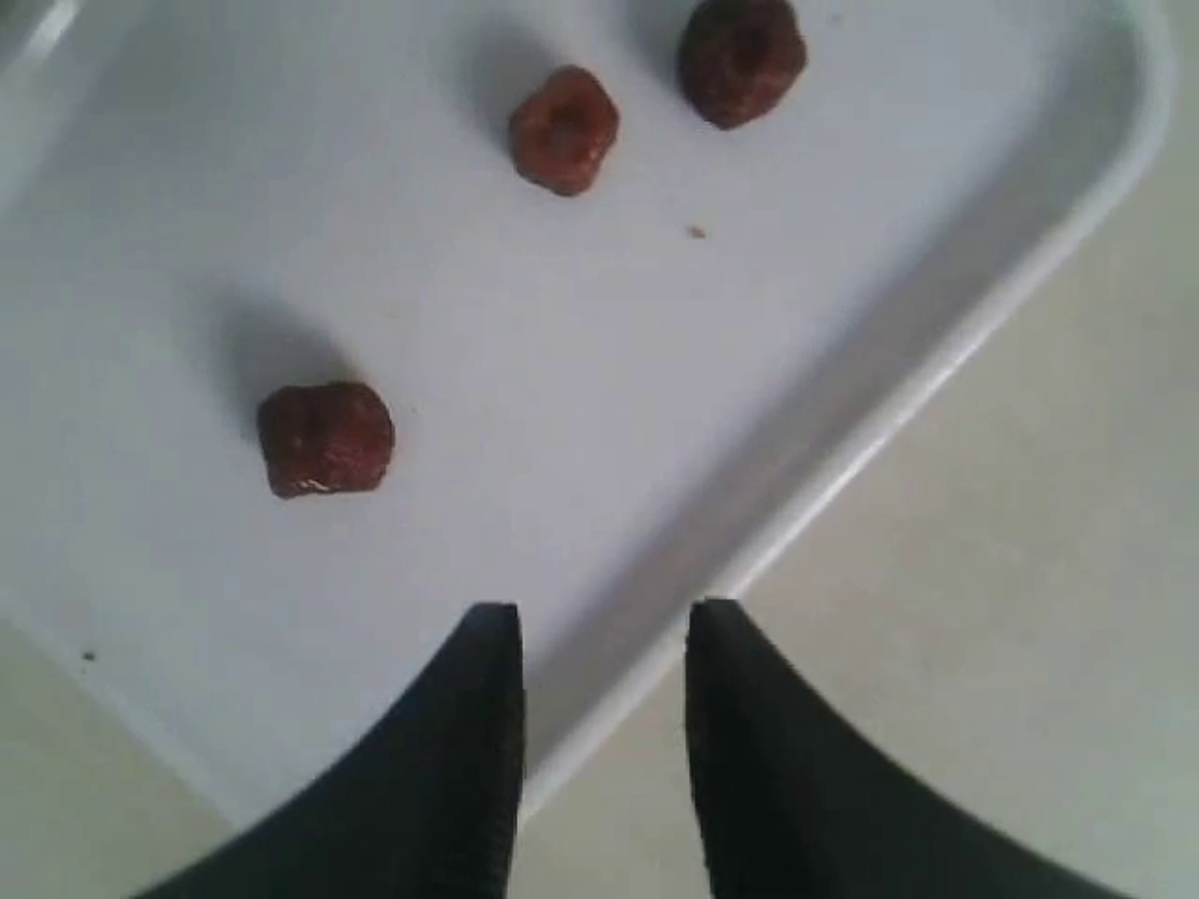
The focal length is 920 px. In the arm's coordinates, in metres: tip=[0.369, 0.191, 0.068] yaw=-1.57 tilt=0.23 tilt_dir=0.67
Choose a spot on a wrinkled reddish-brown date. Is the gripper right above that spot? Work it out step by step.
Wrinkled reddish-brown date: pixel (326, 439)
Going straight down, the gripper lands at: (654, 494)
Error right in the picture ≈ -0.065 m
Error up in the picture ≈ 0.014 m
Picture right, in the arm's axes = (cos(yaw), sin(yaw)) = (cos(-1.57), sin(-1.57)) = (0.001, -1.000)
Picture up, in the arm's axes = (-sin(yaw), cos(yaw)) = (1.000, 0.001)
Move = error right · picture right + error up · picture up = -0.065 · (0.001, -1.000) + 0.014 · (1.000, 0.001) = (0.014, 0.065) m
Goal = tip + move = (0.369, 0.191) + (0.014, 0.065) = (0.383, 0.256) m
Length of the move = √(0.014² + 0.065²) = 0.066 m
Lined up (within 0.02 m)? 0.066 ≥ 0.02, so no
